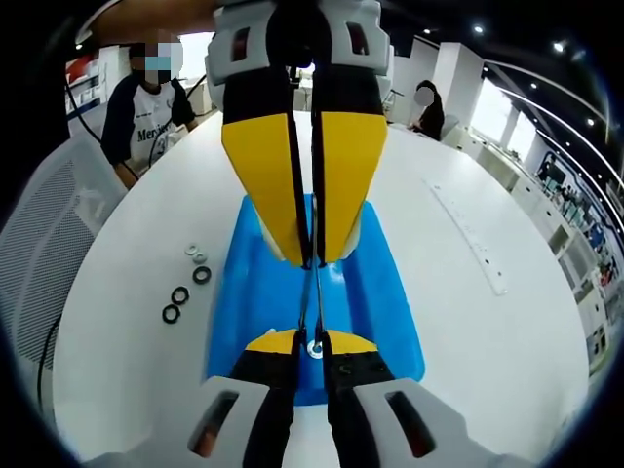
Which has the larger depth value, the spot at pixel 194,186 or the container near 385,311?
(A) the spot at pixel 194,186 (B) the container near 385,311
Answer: A
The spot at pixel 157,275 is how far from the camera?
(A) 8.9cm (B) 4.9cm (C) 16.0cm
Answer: C
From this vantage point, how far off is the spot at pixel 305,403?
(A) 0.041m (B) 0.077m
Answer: B
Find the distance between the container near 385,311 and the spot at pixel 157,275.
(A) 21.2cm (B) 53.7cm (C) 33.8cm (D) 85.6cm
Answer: A
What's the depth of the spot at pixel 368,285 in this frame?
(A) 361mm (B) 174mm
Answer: B
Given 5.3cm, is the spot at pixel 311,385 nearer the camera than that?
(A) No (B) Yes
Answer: A
